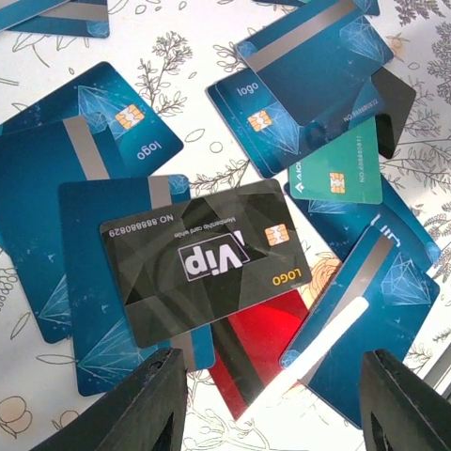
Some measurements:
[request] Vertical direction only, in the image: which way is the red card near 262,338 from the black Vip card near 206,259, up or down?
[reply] down
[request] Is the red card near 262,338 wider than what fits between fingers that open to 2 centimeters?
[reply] Yep
